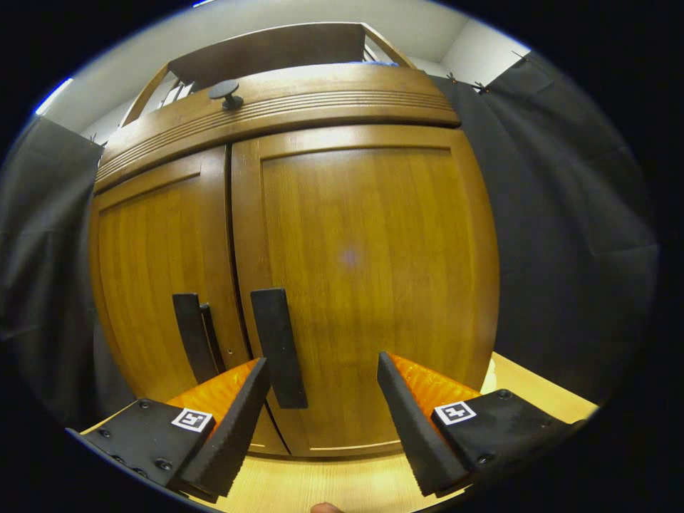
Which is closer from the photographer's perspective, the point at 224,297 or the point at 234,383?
the point at 234,383

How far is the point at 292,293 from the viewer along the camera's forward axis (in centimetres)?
20.7

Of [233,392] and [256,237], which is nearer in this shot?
[233,392]

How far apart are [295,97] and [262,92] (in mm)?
51

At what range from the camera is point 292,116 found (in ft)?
0.672

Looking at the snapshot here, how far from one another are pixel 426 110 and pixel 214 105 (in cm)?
27.1

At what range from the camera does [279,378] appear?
7.14 inches

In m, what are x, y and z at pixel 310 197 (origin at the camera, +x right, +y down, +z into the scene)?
(-0.029, -0.064, 0.206)

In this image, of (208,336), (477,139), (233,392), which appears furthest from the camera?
(477,139)

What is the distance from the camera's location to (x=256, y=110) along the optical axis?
20.5cm

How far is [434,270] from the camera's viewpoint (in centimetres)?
21.2

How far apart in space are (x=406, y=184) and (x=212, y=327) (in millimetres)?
257

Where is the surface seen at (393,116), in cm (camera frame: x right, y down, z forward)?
(6.4, -17.9, 20.9)

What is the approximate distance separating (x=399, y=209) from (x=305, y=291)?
0.125m

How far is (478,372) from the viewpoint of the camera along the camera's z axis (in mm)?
220

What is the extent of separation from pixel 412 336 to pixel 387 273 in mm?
81

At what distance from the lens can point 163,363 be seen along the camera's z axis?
0.197 m

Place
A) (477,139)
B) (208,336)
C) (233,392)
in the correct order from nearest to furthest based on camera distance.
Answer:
(233,392) → (208,336) → (477,139)

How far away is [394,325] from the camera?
0.695 feet

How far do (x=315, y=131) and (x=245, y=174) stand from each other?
0.294 ft

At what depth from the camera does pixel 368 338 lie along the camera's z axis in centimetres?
21.1

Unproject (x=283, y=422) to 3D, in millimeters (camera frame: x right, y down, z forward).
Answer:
(-68, 244, 213)
